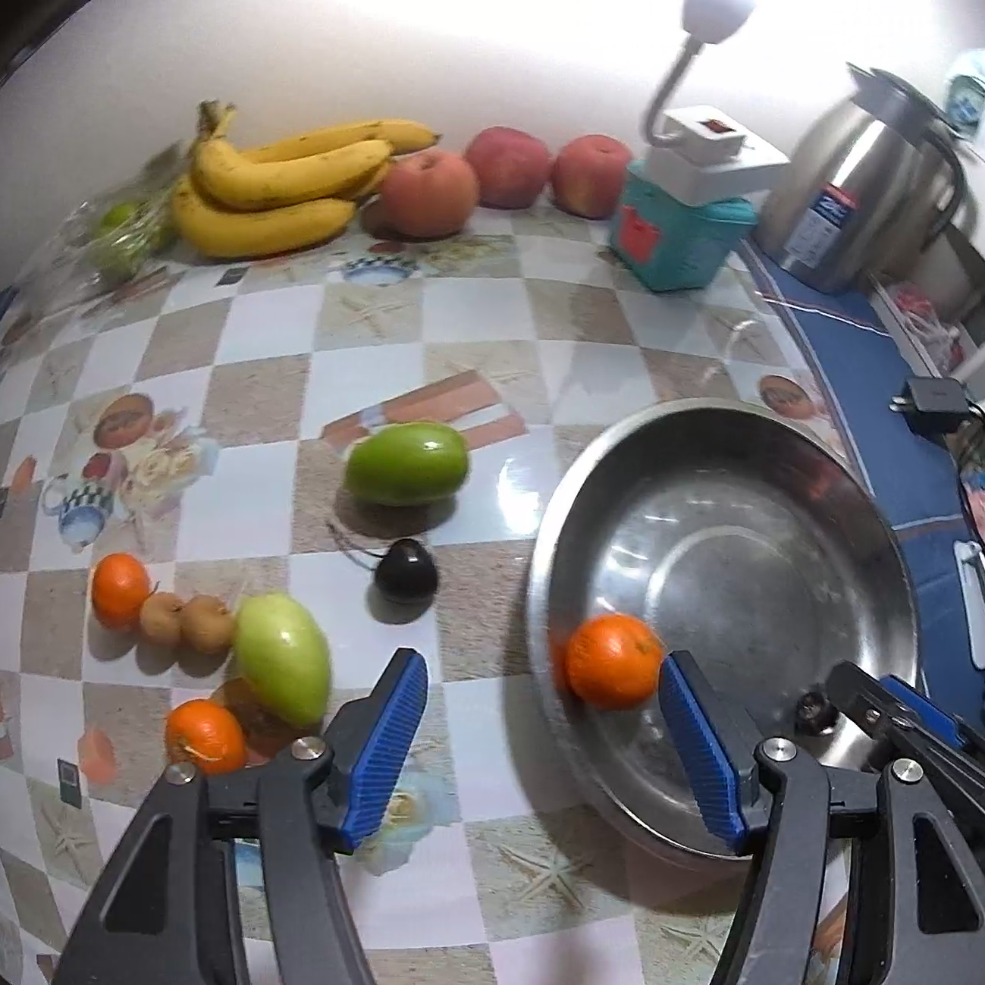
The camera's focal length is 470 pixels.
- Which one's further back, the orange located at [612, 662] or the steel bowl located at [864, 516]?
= steel bowl
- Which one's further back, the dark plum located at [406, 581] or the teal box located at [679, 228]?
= teal box
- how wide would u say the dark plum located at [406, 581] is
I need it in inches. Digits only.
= 1.0
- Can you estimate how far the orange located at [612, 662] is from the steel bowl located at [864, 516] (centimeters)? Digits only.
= 19.1
